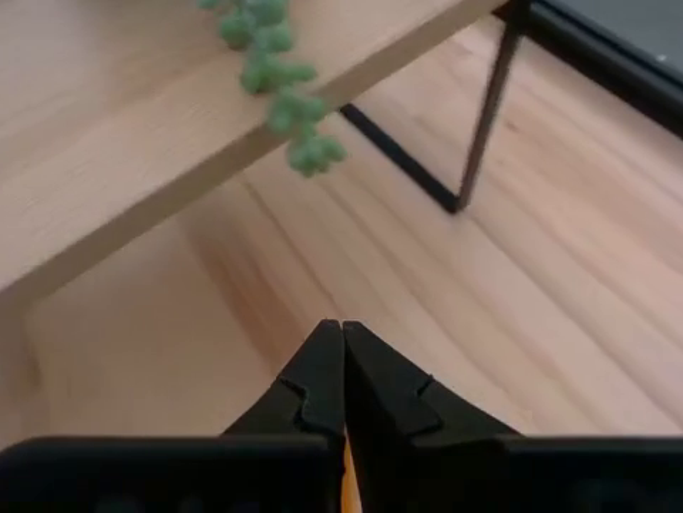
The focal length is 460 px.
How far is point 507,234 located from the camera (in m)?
0.275

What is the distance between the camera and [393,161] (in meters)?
0.304

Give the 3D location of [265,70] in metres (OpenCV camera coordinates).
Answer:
(-0.022, -0.053, 0.131)

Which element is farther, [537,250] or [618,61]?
[618,61]

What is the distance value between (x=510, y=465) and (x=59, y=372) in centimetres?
27.9

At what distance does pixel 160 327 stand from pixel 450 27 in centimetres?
21.0

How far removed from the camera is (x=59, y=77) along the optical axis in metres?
0.147

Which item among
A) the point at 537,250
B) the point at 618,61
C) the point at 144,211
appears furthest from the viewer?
the point at 618,61

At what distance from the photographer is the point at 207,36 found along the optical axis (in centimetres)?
14.9

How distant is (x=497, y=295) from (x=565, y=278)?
1.49 inches

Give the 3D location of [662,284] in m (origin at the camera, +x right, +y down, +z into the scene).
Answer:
(0.167, 0.015, 0.258)

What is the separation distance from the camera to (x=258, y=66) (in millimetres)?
132

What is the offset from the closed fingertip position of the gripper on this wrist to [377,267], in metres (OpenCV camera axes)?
(0.019, -0.013, 0.160)

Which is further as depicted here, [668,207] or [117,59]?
[668,207]

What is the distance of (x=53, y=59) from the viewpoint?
0.499ft

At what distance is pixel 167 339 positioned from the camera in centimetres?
25.6

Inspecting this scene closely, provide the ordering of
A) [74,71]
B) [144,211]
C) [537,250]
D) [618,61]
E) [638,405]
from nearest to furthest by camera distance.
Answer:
[144,211] < [74,71] < [638,405] < [537,250] < [618,61]

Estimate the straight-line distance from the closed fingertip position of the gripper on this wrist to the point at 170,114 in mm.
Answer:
84

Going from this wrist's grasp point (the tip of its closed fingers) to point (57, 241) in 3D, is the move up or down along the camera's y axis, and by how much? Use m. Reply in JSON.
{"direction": "up", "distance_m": 0.023}

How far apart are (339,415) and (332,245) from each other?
215mm

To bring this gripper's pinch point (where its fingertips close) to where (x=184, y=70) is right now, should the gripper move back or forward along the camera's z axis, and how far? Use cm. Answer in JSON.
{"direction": "forward", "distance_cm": 3.3}

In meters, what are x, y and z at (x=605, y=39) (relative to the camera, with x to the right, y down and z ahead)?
(0.170, -0.141, 0.317)

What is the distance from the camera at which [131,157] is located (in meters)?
0.127

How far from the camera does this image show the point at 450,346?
9.68 inches

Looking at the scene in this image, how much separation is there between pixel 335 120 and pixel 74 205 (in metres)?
0.229

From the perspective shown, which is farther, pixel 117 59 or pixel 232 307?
pixel 232 307

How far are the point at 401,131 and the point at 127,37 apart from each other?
198 mm
